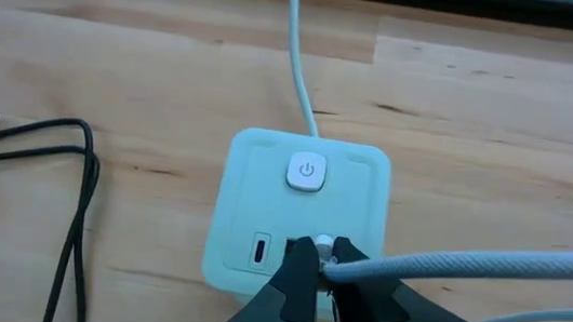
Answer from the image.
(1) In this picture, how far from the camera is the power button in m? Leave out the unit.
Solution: 0.137
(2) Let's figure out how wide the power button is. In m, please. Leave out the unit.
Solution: 0.014
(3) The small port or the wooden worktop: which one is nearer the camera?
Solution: small port
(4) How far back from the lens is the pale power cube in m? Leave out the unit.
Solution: 0.139
